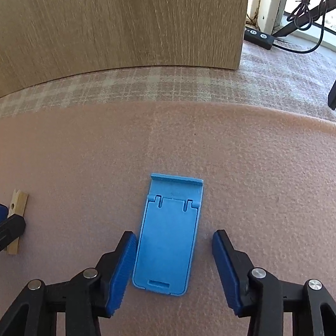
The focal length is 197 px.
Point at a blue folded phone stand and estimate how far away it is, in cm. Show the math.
Position in the image: (170, 235)
Endpoints: (139, 229), (195, 238)
Apparent size = sqrt((195 - 139)**2 + (238 - 229)**2) = 57 px
Actual size ~ 3.7 cm
Depth = focal length * actual size / apparent size = 197 * 3.7 / 57 = 12.8 cm
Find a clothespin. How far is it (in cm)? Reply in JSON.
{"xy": [17, 206], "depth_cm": 13.3}
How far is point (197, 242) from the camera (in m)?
0.12
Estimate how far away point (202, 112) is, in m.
0.15
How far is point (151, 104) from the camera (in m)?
0.16
